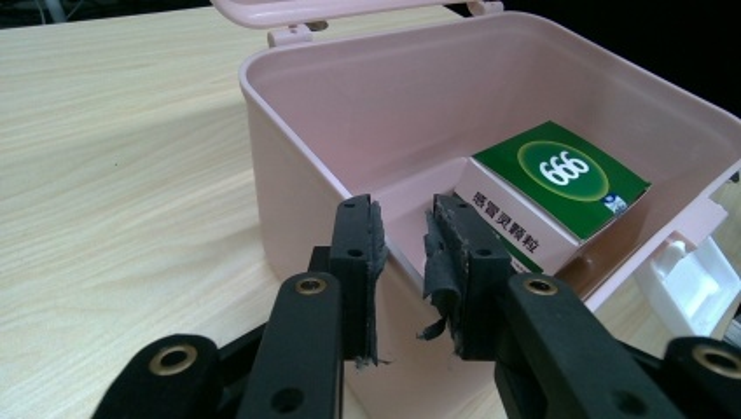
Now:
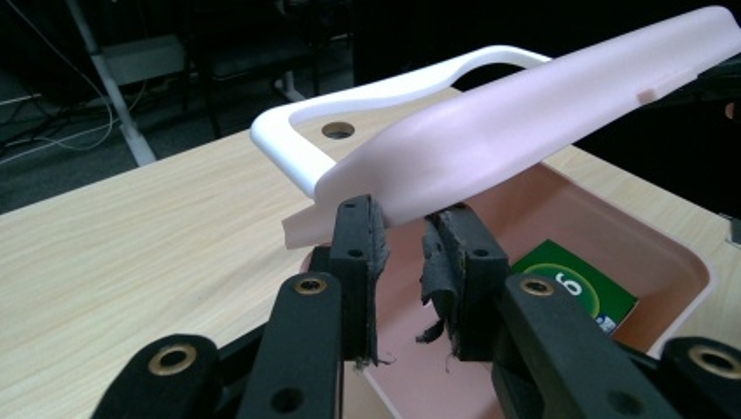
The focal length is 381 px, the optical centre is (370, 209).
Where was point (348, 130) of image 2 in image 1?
[320, 25]
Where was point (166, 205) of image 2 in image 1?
[85, 66]
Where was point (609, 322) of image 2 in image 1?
[619, 201]
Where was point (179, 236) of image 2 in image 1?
[97, 99]
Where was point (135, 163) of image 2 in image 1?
hidden
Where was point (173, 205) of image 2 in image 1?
[94, 67]
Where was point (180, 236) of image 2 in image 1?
[99, 99]
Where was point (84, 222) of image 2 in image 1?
out of view
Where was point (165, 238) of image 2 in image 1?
[77, 99]
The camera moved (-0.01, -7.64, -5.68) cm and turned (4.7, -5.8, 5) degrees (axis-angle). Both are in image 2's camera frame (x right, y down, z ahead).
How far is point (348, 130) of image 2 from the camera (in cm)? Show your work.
Match in image 1: (320, 25)
Lens distortion: small
Without the rotation = (320, 25) rotated by (-4.7, 5.8, -5) degrees = (346, 67)
Shift in y = 67 - 130 = -63 px
Pixels from centre = 67 - 209 = -142 px
Depth = (focal length * move down - pixels from centre * move ahead) / shift = (381 * (-7.64) - (-142) * (-5.68)) / (-63) = (-2910.84 - 806.56) / (-63) = -3717.4 / (-63) = 59.0 cm
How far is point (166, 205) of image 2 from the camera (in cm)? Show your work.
Match in image 1: (85, 66)
Lens distortion: small
Without the rotation = (85, 66) rotated by (-4.7, 5.8, -5) degrees = (138, 130)
Shift in y = 130 - 205 = -75 px
Pixels from centre = 130 - 209 = -79 px
Depth = (focal length * move down - pixels from centre * move ahead) / shift = (381 * (-7.64) - (-79) * (-5.68)) / (-75) = (-2910.84 - 448.72) / (-75) = -3359.56 / (-75) = 44.8 cm
